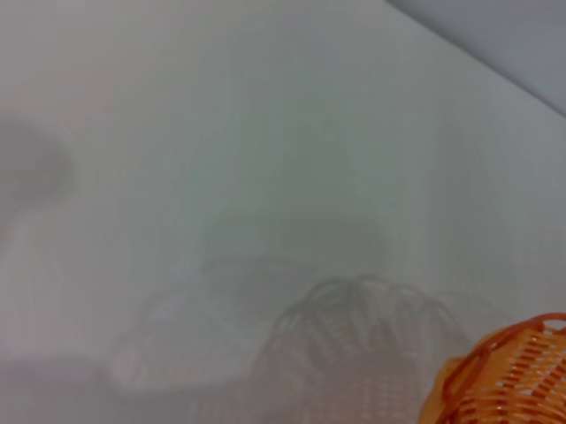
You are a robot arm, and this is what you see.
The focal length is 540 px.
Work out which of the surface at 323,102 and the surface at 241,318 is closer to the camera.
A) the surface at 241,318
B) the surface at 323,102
A
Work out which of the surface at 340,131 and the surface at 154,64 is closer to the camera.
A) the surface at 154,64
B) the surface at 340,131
A
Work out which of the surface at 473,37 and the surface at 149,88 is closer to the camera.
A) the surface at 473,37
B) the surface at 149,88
B
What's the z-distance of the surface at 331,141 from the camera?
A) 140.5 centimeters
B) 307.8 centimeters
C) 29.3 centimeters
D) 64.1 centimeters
C
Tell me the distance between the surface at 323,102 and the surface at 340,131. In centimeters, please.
1.9 centimeters
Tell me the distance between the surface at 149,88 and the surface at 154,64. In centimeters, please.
1.2 centimeters
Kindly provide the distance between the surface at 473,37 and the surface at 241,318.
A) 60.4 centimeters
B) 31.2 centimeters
B
